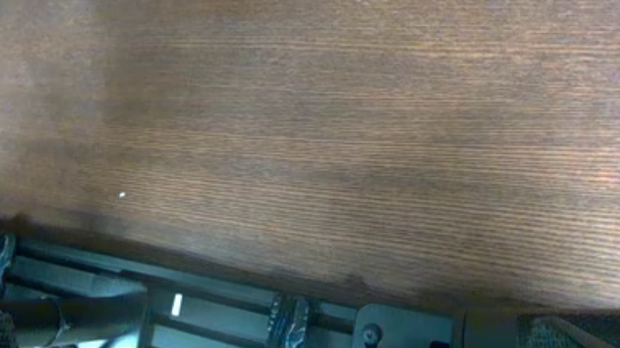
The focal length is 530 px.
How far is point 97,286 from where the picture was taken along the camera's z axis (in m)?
0.34

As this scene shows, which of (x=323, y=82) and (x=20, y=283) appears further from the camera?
(x=20, y=283)

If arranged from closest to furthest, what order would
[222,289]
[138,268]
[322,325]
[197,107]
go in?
[322,325] → [222,289] → [138,268] → [197,107]

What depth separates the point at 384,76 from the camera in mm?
315

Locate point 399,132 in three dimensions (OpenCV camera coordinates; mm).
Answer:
(50, -24, 306)

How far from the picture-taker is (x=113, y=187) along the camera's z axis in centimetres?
37.5

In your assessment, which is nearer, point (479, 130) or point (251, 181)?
point (479, 130)

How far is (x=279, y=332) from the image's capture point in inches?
11.25

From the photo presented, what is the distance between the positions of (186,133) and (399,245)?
16.3cm

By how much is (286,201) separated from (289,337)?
0.262ft

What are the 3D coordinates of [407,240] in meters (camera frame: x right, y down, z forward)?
(0.052, 0.035, 0.293)

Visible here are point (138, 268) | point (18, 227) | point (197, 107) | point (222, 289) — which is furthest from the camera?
point (18, 227)

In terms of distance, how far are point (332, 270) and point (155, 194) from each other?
137mm

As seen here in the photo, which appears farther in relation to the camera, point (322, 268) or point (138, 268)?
point (138, 268)

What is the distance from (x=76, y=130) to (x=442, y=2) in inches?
11.07

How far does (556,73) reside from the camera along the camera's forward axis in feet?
0.92

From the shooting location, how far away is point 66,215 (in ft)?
1.27

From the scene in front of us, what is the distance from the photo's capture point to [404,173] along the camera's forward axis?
0.30 meters

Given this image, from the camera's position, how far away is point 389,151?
0.31m

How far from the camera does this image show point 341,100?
32.2 cm

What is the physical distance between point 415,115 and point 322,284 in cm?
10.9

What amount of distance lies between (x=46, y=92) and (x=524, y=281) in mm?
373

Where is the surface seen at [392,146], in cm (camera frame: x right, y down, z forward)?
(4.6, -1.6, 30.5)
